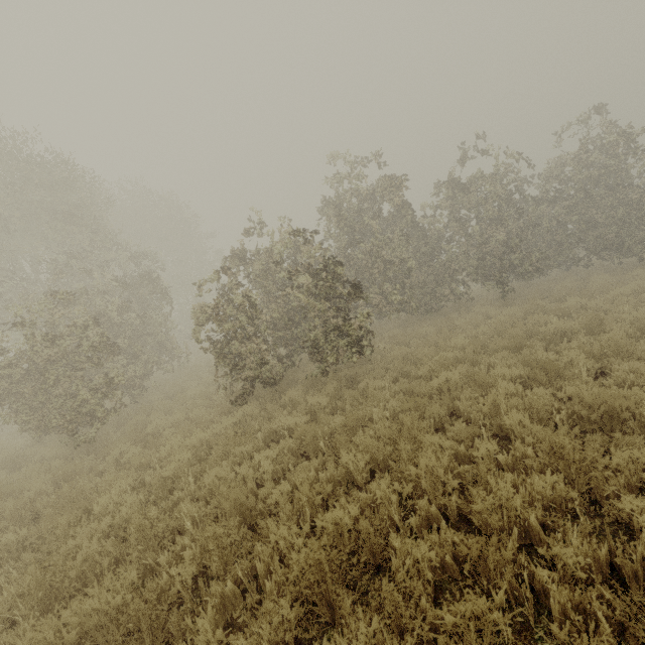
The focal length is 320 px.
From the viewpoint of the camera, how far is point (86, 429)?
11133mm

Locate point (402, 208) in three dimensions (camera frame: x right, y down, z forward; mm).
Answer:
(3138, -4481, 12633)

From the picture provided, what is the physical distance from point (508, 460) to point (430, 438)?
1.06m

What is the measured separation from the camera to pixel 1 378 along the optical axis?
8.87 m

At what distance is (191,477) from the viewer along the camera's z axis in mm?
6238

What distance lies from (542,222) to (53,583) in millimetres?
18463

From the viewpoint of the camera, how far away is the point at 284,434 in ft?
23.6

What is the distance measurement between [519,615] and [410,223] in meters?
12.4

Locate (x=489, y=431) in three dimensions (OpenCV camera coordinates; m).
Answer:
(2.85, 1.87, 5.52)

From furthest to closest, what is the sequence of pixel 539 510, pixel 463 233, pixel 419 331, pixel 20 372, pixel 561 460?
pixel 463 233 → pixel 419 331 → pixel 20 372 → pixel 561 460 → pixel 539 510

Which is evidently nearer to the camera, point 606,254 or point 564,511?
point 564,511

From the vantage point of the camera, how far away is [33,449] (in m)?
9.46

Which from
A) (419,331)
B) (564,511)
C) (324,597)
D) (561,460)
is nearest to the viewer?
(324,597)

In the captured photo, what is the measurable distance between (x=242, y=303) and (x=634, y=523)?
7.64 m

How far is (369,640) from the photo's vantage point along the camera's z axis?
2.77 metres

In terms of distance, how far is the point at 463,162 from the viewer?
1387 cm

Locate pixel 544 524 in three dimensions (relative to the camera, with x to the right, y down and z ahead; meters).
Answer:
(2.36, 2.15, 3.43)

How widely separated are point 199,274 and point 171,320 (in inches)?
754

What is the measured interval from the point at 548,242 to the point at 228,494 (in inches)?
678

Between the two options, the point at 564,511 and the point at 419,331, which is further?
the point at 419,331

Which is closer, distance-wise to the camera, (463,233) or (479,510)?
(479,510)

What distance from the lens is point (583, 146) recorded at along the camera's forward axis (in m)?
13.8

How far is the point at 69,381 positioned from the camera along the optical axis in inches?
351
